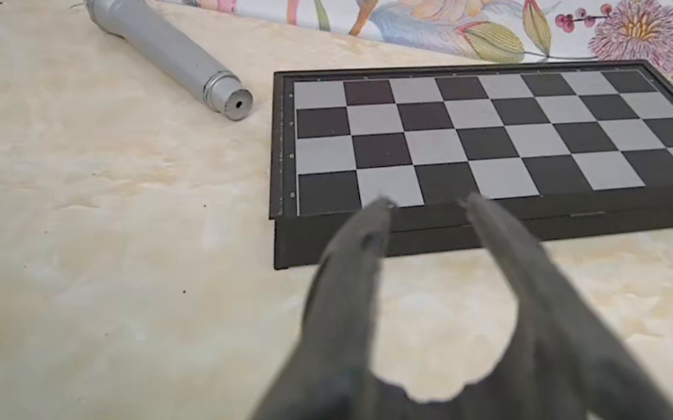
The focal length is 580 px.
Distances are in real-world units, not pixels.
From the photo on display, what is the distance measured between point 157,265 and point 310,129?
0.122 meters

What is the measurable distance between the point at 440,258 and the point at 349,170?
0.077 metres

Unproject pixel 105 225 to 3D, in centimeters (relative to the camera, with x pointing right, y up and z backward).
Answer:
(-13.9, -0.6, -39.6)

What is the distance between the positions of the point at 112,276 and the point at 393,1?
36.5 cm

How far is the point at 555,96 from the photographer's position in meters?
0.427

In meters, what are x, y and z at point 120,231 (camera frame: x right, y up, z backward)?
(-0.129, -0.010, -0.392)

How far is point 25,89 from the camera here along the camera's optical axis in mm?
519

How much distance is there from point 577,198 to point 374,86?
0.564 feet

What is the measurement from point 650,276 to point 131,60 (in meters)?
0.462

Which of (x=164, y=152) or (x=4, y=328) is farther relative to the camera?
(x=164, y=152)

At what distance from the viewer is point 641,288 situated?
0.338m

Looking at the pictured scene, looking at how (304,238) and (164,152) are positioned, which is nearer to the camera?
(304,238)

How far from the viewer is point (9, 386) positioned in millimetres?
319

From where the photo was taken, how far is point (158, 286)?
0.359 meters

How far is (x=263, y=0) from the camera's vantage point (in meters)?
0.631

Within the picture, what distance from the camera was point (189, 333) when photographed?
0.334 metres

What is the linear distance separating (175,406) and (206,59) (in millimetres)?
268

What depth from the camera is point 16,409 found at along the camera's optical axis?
0.310 meters

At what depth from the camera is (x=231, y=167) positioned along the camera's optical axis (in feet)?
1.425

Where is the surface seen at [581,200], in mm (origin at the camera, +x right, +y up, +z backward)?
(156, 6, -347)
